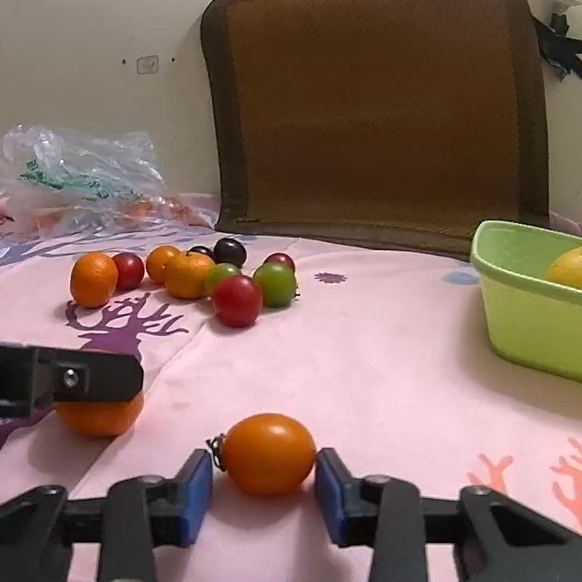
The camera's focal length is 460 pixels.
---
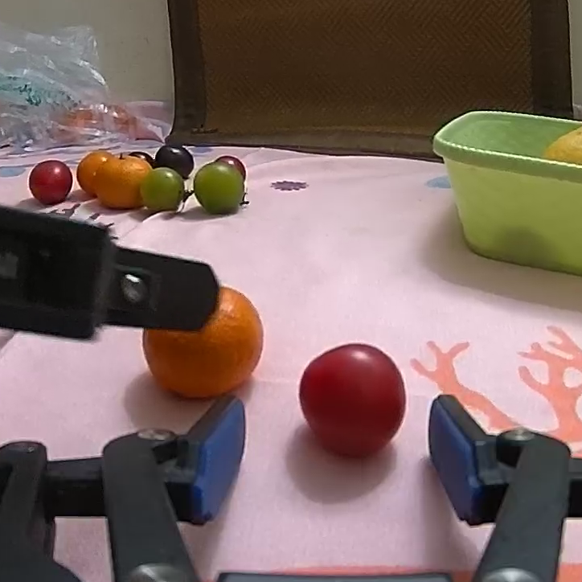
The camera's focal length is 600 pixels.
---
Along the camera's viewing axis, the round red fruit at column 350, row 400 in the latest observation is 15 centimeters out.
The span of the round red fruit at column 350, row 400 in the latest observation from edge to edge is 3 centimeters.
